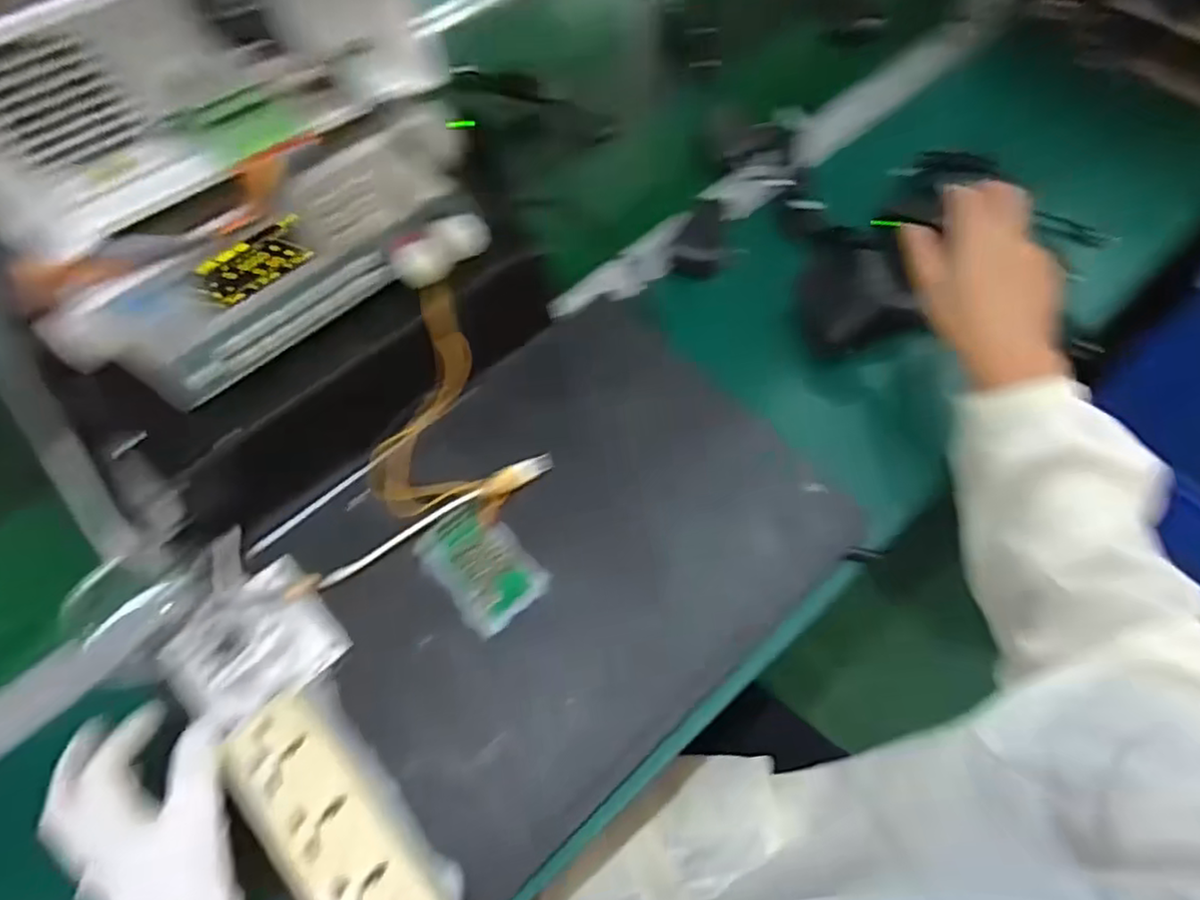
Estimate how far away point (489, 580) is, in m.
0.451
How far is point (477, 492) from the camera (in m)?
0.456
